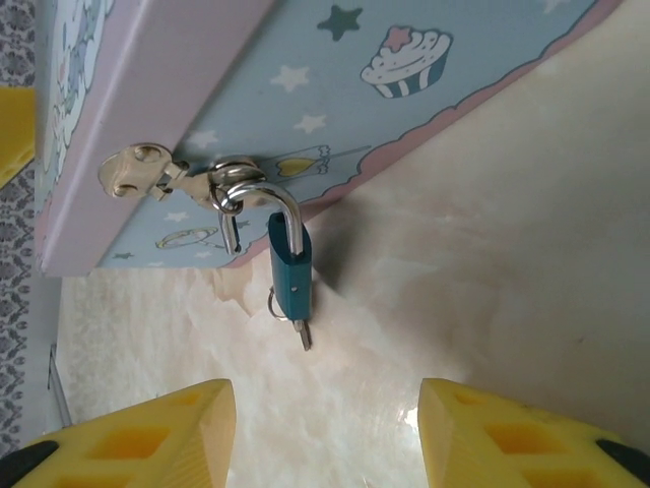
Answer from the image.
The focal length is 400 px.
How far is the metal clasp at (137, 171) from me, looking through this camera? Use inches. Number only.
3.4
i need the depth for the point at (1, 110)
Use inches. Number only.
7.0
How far off is the point at (54, 406) from the tin at (306, 61)? Use inches. Number only.
27.9
depth check: the key at (303, 331) vs the padlock at (291, 272), which is farther
key
how far away is the point at (413, 164) from the camera in this shot
Use inches. Number only.
4.3
Find the depth of the point at (598, 75). Use inches. Number only.
3.0
